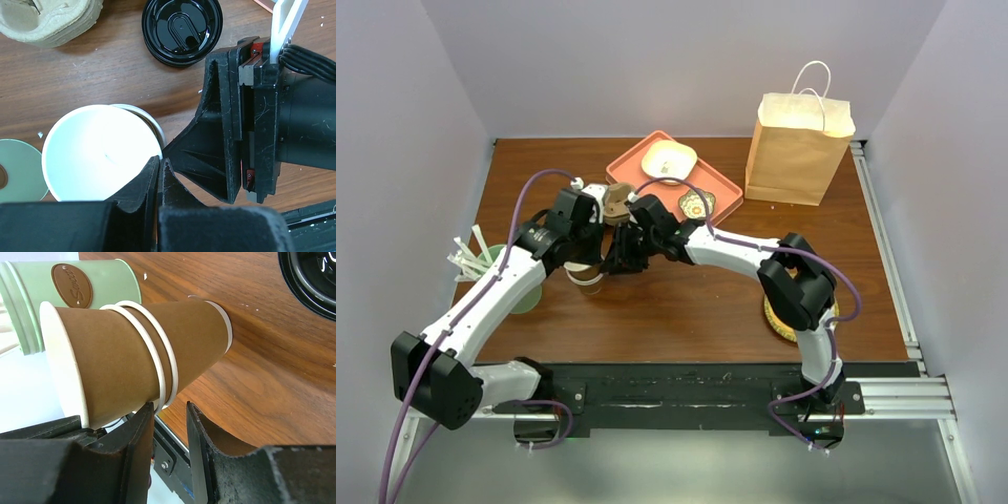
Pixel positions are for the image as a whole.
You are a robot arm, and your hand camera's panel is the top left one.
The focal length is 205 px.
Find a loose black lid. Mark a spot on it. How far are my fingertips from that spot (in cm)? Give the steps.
Where the fingertips would meet: at (160, 161), depth ≈ 14.8 cm
Loose black lid: at (181, 29), depth ≈ 24.4 cm
Ahead = object depth - fingertip depth = 24.4 - 14.8 = 9.6 cm
Right of the fingertips ≈ 2.0 cm
Down from the fingertips ≈ -14.3 cm
Distance = √(ahead² + right² + down²) = √(9.6² + 2.0² + (-14.3)²) = 17.3 cm
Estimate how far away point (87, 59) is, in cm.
27.0
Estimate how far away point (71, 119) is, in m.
0.146
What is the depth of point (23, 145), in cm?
28.1
